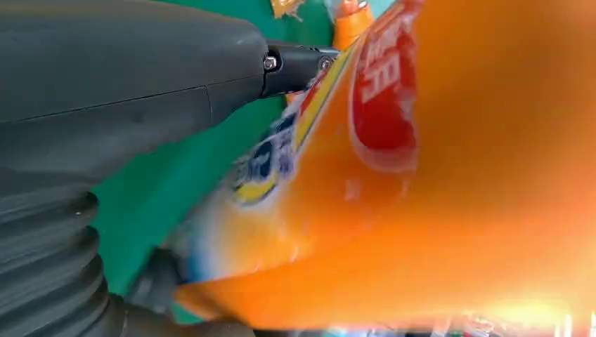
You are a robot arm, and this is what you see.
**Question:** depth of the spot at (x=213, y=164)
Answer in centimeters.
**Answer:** 33.8 cm

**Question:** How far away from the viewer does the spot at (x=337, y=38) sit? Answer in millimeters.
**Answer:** 433 mm

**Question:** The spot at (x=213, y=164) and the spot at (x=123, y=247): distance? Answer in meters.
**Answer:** 0.119 m

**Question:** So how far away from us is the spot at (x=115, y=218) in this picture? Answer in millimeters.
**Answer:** 263 mm

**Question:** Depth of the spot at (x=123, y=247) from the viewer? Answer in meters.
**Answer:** 0.274 m

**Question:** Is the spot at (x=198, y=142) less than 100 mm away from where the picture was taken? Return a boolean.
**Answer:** false

